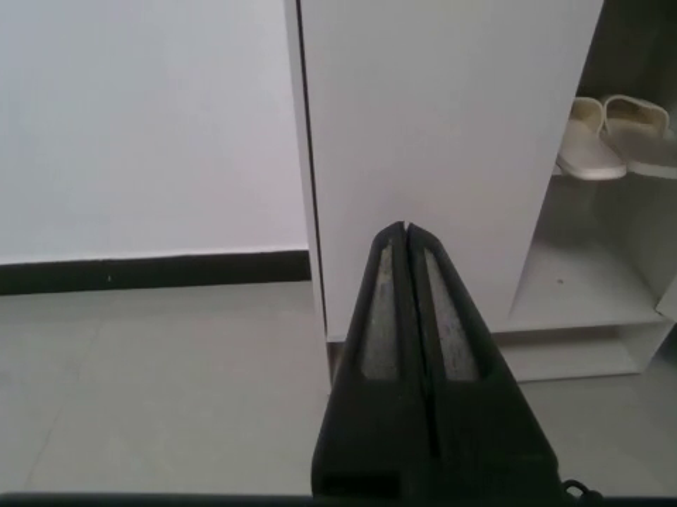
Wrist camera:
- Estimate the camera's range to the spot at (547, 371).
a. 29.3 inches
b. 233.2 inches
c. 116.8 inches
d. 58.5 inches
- a
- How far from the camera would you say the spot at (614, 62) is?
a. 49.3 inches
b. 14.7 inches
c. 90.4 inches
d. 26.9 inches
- d
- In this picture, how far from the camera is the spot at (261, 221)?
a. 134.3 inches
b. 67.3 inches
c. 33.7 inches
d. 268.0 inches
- c
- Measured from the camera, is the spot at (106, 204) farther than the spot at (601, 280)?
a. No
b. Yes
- b
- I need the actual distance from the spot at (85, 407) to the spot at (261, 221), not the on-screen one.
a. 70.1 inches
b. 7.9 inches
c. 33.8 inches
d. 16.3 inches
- d
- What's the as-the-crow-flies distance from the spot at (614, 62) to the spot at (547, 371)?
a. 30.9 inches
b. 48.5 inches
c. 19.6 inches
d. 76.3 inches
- c
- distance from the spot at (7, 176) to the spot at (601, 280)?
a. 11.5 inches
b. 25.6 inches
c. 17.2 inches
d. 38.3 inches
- d
